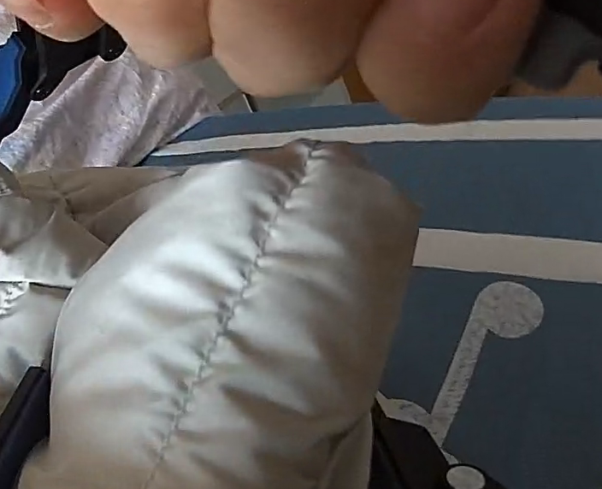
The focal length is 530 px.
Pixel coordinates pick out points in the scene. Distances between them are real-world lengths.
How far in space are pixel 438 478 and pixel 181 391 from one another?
0.044 meters

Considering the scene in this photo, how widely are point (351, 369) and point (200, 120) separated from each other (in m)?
0.561

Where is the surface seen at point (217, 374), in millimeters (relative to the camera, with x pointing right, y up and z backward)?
(-11, -18, -72)

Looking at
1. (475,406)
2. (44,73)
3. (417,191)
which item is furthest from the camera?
(417,191)

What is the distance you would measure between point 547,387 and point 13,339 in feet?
0.607

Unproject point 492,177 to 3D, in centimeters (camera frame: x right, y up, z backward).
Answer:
(12.0, 4.0, -30.9)

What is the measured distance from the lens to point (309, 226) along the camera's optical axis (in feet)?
0.266

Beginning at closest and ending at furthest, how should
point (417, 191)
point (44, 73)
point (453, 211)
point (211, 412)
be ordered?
point (211, 412) < point (44, 73) < point (453, 211) < point (417, 191)

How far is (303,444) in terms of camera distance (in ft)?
0.239

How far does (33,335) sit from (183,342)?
62 mm

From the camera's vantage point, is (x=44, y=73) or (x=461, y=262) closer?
(x=44, y=73)

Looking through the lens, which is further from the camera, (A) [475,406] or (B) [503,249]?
(B) [503,249]

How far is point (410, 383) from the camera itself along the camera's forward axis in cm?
21.1

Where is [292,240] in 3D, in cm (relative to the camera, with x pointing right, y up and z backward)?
(-0.1, 0.1, -8.0)

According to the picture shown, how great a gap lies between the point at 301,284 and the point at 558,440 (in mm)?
144

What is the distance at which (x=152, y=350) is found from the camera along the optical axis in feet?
0.247

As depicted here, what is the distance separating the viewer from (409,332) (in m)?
0.234

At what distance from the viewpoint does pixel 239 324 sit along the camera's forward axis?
0.075 meters

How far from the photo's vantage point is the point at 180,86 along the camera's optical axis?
0.587 m

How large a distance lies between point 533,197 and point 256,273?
0.812ft

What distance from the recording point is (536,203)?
0.276 meters

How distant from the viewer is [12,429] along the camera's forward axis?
0.254 feet

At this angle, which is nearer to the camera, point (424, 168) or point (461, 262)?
point (461, 262)
